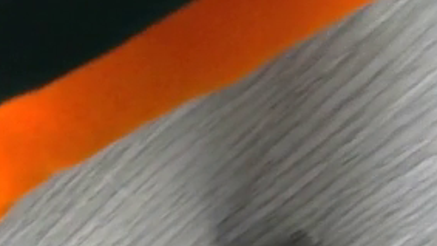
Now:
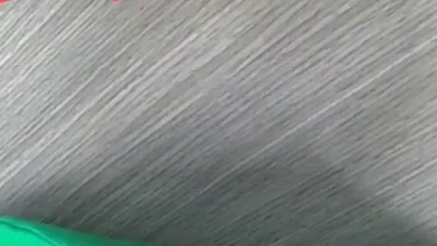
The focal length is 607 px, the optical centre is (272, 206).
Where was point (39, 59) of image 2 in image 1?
out of view
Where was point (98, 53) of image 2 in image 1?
out of view
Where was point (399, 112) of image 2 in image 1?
out of view
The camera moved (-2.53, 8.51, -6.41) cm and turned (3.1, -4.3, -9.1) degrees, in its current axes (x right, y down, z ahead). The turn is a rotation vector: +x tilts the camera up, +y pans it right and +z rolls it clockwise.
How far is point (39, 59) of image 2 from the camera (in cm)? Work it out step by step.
In image 1: out of view, so can't triangulate
Depth: about 26.0 cm
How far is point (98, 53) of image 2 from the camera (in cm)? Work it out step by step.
In image 1: out of view, so can't triangulate
Depth: about 25.1 cm
